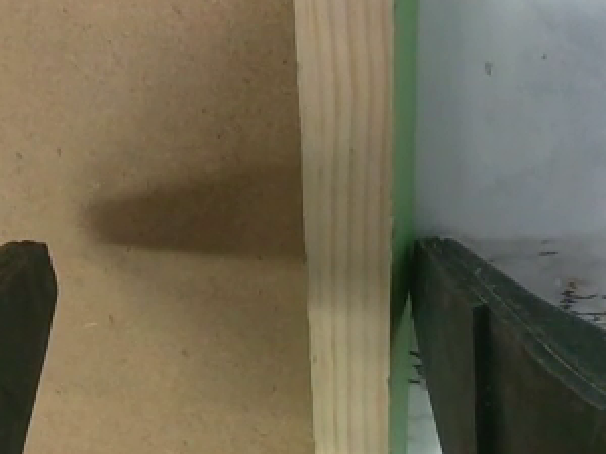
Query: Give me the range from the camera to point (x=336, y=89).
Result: about 12.0 cm
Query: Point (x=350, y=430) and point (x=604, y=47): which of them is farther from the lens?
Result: point (x=350, y=430)
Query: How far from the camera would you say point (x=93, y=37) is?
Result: about 14.1 cm
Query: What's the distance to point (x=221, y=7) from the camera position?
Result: about 13.2 cm
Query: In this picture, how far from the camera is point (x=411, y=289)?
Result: about 15.3 cm
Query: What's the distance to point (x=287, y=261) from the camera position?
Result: about 15.5 cm
